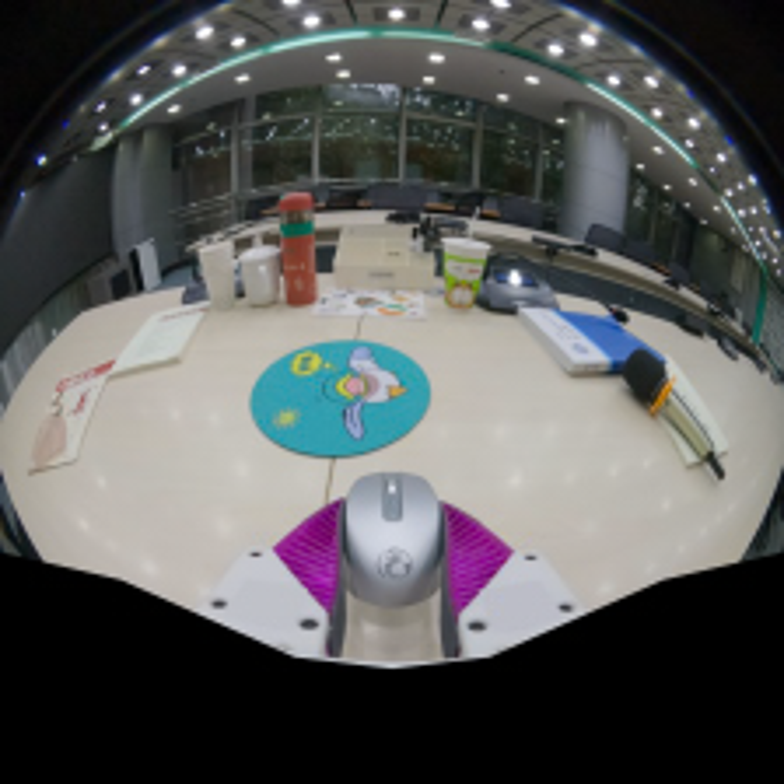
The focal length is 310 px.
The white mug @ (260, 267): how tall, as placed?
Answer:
11.4 centimeters
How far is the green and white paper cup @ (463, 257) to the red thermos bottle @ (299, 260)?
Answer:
29.7 centimeters
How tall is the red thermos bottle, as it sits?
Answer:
20.8 centimeters
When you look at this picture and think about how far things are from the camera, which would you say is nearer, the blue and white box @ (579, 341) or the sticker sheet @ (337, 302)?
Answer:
the blue and white box
